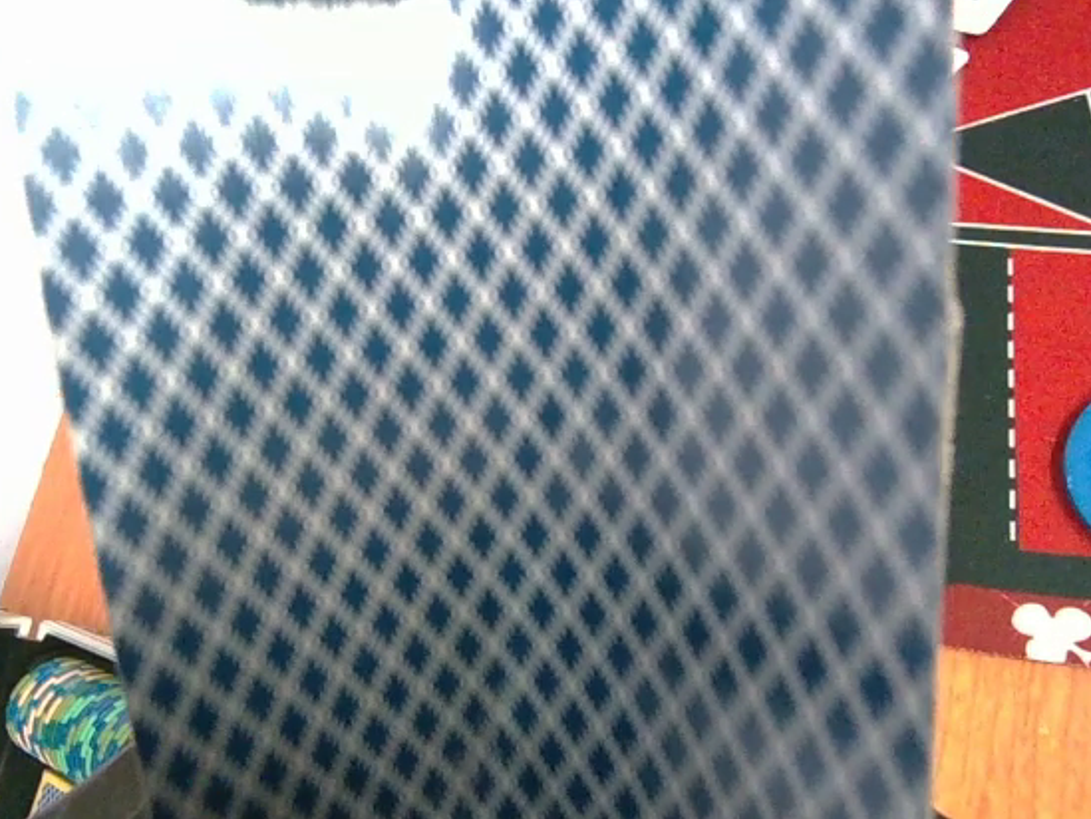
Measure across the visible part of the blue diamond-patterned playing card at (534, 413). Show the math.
Real size ≈ 5.2 cm
Endpoints: (70, 413), (938, 413)
Size in pixels = 938 - 70 = 868 px
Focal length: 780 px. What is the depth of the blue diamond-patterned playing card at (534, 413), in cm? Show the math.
Depth = focal length · real size / size in pixels = 780 · 5.2 / 868 = 4.7 cm
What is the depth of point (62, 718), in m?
0.291
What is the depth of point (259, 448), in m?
0.046
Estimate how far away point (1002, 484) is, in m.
0.187
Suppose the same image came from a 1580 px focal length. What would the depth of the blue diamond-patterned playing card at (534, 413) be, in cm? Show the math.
Depth = focal length · real size / size in pixels = 1580 · 5.2 / 868 = 9.5 cm
